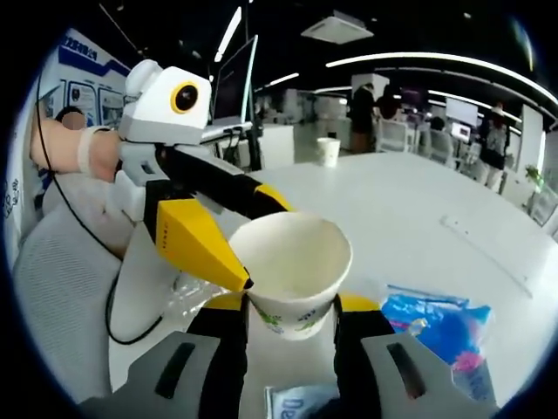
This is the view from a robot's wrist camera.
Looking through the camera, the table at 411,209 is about 32 cm away.
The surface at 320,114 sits 412 cm from the camera.
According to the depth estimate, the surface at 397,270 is 20 cm from the camera.
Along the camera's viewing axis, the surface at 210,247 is 7 cm out.
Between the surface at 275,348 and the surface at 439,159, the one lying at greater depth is the surface at 439,159.
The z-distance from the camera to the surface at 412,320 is 12 cm.
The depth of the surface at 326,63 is 368 cm.
